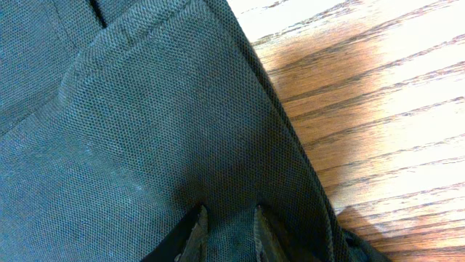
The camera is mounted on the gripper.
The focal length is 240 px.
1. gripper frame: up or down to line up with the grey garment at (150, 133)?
Up.
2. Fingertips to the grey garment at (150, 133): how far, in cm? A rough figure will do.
5 cm.
